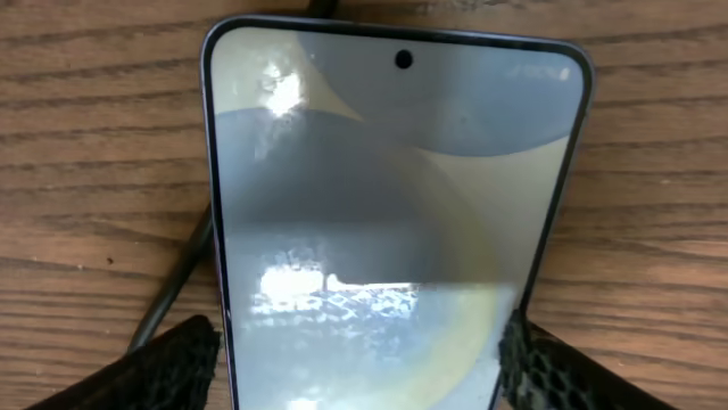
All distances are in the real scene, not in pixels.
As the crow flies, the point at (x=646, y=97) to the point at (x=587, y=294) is 5.2 cm.
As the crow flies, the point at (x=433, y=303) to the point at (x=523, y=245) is 2.5 cm.
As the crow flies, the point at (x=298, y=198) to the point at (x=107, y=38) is 5.4 cm.
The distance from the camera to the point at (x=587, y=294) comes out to 10.1 cm.
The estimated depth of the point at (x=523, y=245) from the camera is 8.5 cm.
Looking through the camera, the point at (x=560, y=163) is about 7.7 cm away.
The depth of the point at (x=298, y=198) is 7.9 cm.
